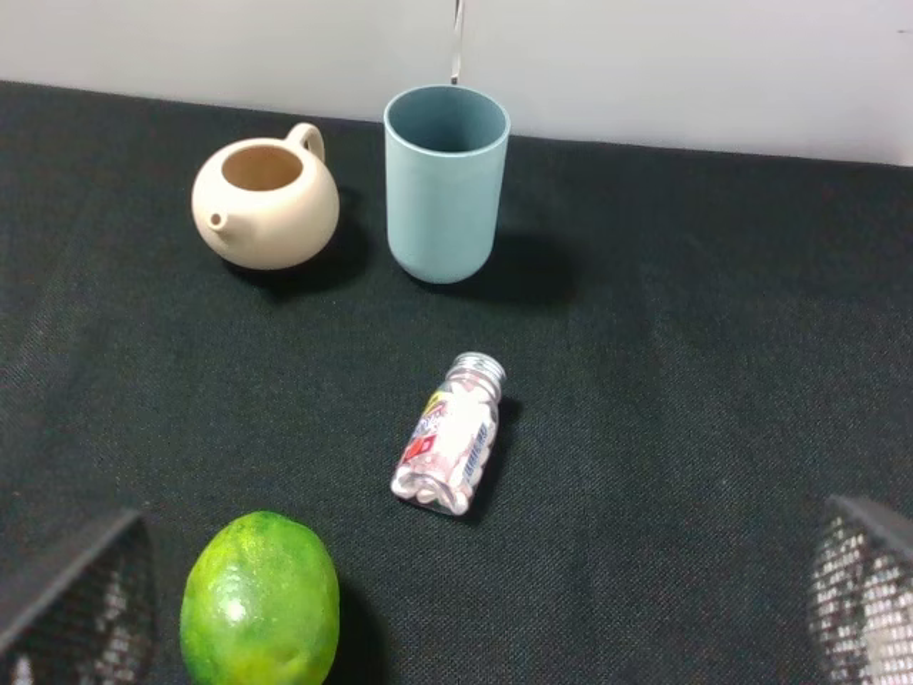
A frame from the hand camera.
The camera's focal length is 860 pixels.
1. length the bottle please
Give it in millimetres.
87
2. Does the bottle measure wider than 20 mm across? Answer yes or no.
Yes.
